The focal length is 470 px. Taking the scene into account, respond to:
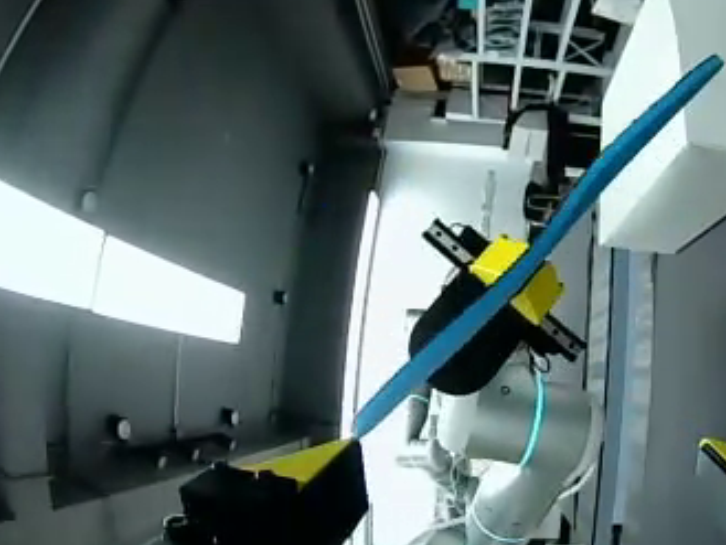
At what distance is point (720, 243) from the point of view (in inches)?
19.69

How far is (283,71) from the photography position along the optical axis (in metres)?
4.314

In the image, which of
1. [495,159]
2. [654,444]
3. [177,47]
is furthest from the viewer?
[495,159]

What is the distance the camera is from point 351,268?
5195 mm

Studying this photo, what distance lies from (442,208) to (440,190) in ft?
0.701

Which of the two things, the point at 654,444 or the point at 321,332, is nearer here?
the point at 654,444

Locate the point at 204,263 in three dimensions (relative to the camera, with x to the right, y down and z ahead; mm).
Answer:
(-1345, -73, 3716)

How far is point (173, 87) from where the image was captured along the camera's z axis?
2934 mm

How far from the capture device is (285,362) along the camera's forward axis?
17.060 ft

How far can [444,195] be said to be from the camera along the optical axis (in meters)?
5.105

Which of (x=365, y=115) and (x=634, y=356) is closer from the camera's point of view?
(x=634, y=356)

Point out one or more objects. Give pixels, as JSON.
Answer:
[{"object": "insole", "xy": [532, 239]}, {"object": "white box", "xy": [698, 111]}]

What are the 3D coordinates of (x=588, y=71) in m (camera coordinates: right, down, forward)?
(1.914, -1.873, 3.571)

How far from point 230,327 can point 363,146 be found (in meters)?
3.470

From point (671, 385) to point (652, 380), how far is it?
0.100m

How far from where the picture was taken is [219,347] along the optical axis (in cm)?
403.2

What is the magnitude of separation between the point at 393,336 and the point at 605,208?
4405 millimetres

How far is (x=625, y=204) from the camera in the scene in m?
0.568
